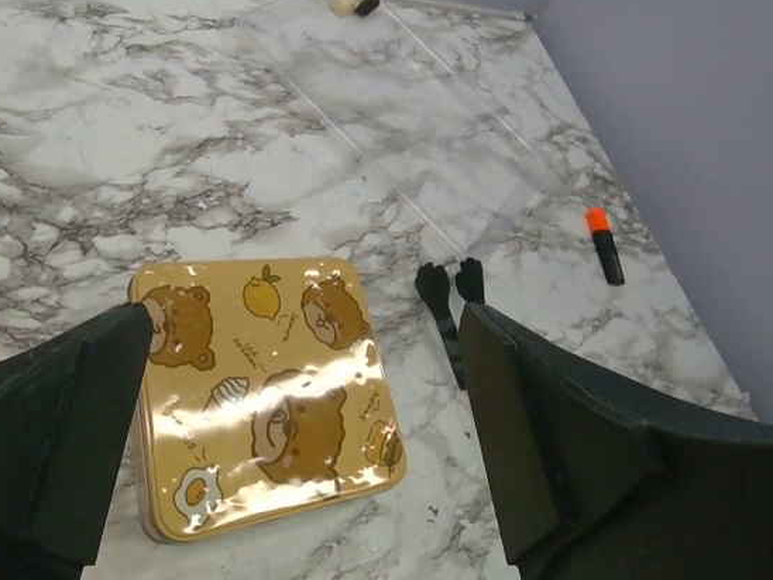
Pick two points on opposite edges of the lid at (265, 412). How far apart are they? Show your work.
Physical size ≈ 18.0 cm
Opposite edges: (251, 260), (276, 517)
Size in the image = √((276 - 251)² + (517 - 260)²) = 258 px
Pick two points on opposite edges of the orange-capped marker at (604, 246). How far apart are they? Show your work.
Physical size ≈ 10.9 cm
Opposite edges: (594, 208), (615, 286)
Size in the image = √((615 - 594)² + (286 - 208)²) = 81 px
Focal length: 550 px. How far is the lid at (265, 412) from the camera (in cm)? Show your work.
Distance from the camera = focal length × physical size / size in the image = 550 × 18.0 / 258 = 38.4 cm
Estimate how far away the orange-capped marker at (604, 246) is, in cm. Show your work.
Distance from the camera = focal length × physical size / size in the image = 550 × 10.9 / 81 = 74.0 cm
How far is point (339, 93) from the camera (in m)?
0.644
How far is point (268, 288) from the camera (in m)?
0.422
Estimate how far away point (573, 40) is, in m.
0.905
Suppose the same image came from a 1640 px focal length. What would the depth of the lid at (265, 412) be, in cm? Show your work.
Distance from the camera = focal length × physical size / size in the image = 1640 × 18.0 / 258 = 114.4 cm
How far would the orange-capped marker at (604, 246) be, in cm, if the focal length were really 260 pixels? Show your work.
Distance from the camera = focal length × physical size / size in the image = 260 × 10.9 / 81 = 35.0 cm
